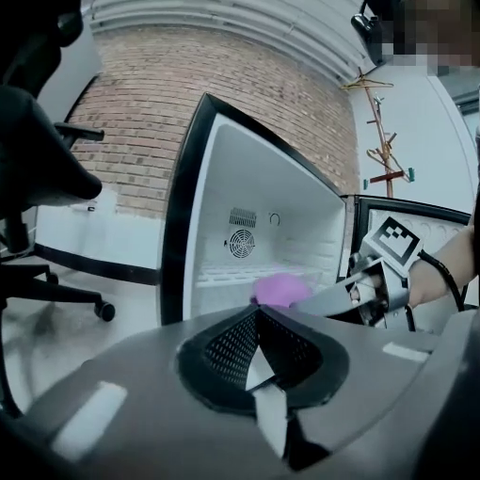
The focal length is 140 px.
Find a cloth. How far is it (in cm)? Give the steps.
Pixel: (282, 288)
Edges: (253, 290), (311, 290)
Span in the image = 311 - 253 = 58 px
Actual span ≈ 8.7 cm
Distance = focal length × actual span / span in the image = 140 × 8.7 / 58 = 21.0 cm
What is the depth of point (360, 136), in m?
1.256
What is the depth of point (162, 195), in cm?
66.9
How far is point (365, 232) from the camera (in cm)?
30.7
